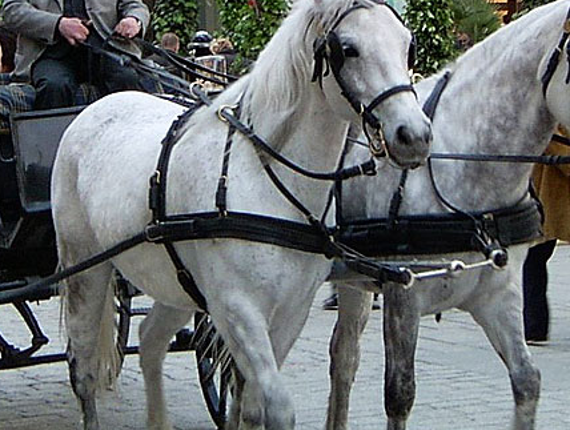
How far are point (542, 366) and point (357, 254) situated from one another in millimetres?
4309

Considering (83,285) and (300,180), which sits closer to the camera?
(300,180)

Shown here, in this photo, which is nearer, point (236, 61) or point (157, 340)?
point (157, 340)

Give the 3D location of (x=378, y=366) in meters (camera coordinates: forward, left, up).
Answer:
(11.03, -0.55, -0.89)

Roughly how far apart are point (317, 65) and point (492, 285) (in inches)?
46.3

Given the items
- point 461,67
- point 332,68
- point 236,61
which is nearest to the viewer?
point 332,68

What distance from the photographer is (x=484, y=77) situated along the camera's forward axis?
7455 millimetres

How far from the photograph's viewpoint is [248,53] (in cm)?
2461

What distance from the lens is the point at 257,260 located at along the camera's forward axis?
659 centimetres

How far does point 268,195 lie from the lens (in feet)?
21.8

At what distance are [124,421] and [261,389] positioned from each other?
10.7ft

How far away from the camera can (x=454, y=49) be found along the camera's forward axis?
78.8 ft

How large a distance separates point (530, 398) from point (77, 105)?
2858 millimetres

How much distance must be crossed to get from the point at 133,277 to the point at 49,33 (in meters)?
1.64

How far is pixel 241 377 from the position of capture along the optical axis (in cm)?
710

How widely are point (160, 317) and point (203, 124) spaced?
1286mm

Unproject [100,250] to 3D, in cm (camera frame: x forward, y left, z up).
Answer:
(773, 75, -15)

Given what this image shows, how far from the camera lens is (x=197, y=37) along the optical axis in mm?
20462

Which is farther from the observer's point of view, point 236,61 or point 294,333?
point 236,61

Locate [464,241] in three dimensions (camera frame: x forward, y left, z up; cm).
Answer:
(712, -68, -10)

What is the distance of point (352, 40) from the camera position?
6335mm

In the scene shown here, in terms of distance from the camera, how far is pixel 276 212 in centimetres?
663

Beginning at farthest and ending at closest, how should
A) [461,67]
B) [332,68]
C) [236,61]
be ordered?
[236,61] > [461,67] > [332,68]
